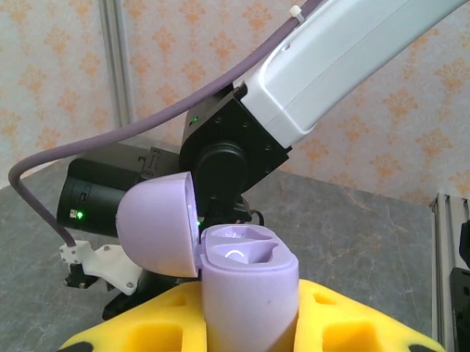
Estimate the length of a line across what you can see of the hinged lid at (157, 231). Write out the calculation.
Physical size ≈ 2.0 cm
Endpoints: (151, 180), (162, 274)
Size in the image = sqrt((162 - 151)^2 + (274 - 180)^2) = 95 px
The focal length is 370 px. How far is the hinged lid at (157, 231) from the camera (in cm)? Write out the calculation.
Depth = focal length * physical size / size in the image = 370 * 2.0 / 95 = 7.8 cm
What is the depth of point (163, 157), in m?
0.285
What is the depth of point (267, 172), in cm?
24.7
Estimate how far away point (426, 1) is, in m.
0.210
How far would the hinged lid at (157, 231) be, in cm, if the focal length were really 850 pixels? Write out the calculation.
Depth = focal length * physical size / size in the image = 850 * 2.0 / 95 = 17.9 cm
